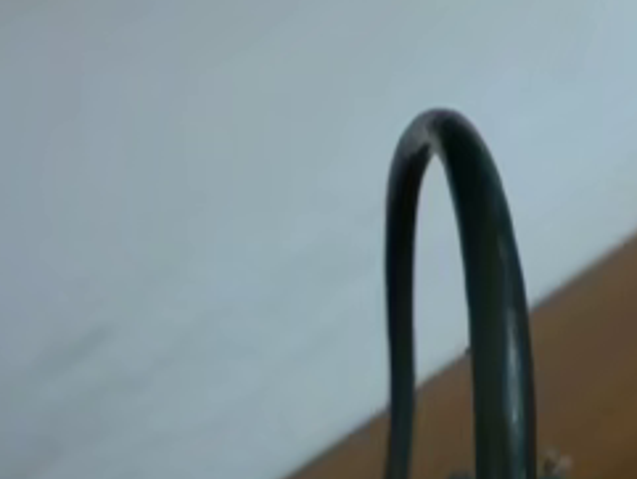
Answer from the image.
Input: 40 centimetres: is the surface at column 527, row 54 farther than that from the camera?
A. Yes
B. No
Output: A.
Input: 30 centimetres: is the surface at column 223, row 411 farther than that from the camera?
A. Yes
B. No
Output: A.
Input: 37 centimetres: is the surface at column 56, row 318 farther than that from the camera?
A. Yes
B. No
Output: A.
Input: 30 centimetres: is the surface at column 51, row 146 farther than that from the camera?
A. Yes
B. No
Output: A.
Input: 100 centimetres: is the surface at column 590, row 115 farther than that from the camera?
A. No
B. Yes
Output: A.
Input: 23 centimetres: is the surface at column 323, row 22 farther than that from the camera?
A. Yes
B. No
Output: A.
